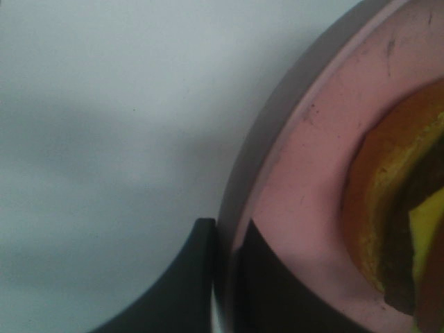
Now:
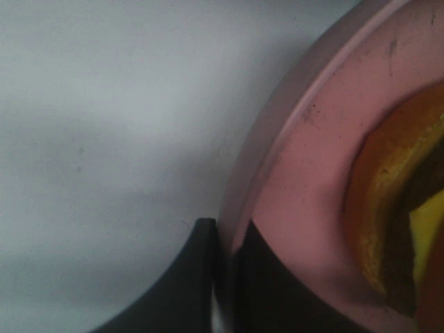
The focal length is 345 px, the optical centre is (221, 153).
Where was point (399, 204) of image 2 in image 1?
moved
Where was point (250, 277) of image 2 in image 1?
on the gripper
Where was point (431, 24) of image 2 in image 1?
moved
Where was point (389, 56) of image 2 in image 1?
moved
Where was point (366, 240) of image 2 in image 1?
moved
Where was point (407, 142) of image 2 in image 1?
moved
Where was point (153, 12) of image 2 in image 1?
out of view
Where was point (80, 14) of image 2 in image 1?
out of view
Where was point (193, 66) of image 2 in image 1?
out of view
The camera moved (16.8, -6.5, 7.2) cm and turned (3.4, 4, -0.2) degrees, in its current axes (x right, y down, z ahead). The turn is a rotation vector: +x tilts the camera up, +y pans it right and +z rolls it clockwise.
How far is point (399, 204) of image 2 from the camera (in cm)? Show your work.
In image 1: it moved, so can't triangulate
Depth ≈ 12.3 cm
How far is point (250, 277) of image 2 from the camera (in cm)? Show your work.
In image 1: it moves with the camera, so can't triangulate
Depth ≈ 8.0 cm
